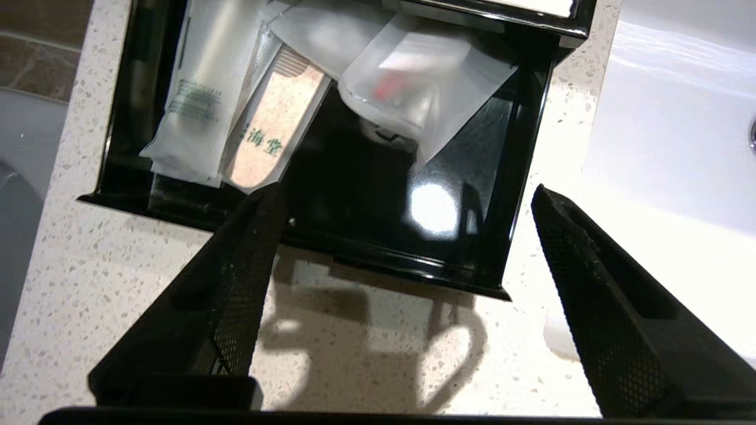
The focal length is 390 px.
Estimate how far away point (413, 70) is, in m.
0.192
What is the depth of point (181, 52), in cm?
18.9
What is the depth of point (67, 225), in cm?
23.8
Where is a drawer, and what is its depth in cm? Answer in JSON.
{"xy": [408, 223], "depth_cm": 22.4}
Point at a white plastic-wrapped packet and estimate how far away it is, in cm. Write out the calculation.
Position in the image: (216, 51)
Edge pixels: (173, 76), (239, 94)
Size in pixels = √((239 − 173)² + (94 − 76)²) = 68 px
Real size ≈ 3.2 cm
Depth = focal length × real size ÷ size in pixels = 390 × 3.2 ÷ 68 = 18.4 cm
